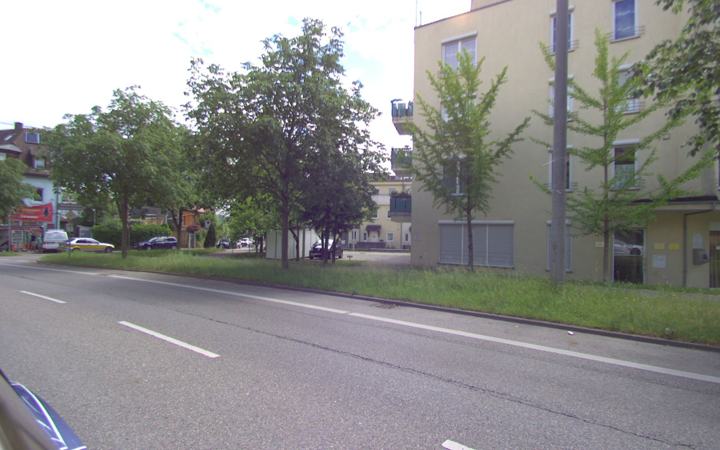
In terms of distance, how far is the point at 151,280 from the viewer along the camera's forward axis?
44.0 ft

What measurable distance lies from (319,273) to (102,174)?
47.1 feet

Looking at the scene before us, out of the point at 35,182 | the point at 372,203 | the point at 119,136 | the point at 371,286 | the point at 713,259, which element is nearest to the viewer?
the point at 371,286

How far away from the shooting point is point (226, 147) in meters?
13.6

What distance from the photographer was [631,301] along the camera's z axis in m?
7.62

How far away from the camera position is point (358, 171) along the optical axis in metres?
12.6

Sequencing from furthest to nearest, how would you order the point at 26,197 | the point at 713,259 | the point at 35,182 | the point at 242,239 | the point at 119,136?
the point at 35,182, the point at 26,197, the point at 242,239, the point at 119,136, the point at 713,259

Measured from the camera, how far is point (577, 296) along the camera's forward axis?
8274 mm

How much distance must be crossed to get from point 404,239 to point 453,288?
3976 centimetres

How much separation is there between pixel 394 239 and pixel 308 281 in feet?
126

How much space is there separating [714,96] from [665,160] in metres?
9.28

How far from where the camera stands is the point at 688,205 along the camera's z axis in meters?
13.1

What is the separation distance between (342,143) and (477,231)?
25.7 ft

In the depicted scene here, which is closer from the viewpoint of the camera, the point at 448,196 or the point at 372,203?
the point at 372,203

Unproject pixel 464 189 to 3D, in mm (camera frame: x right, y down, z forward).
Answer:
(4686, -1530, 17536)

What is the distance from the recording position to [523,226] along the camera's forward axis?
17.1m

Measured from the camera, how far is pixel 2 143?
133 ft

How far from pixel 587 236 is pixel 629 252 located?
195 inches

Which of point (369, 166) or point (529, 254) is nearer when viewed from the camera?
point (369, 166)

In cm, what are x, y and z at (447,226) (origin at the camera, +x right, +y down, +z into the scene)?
(429, 8, 1913)

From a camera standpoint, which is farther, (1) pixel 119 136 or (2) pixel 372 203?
(1) pixel 119 136

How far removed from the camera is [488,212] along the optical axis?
18.0 metres

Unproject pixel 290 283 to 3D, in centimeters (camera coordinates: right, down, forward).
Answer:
(-207, 170, 1167)
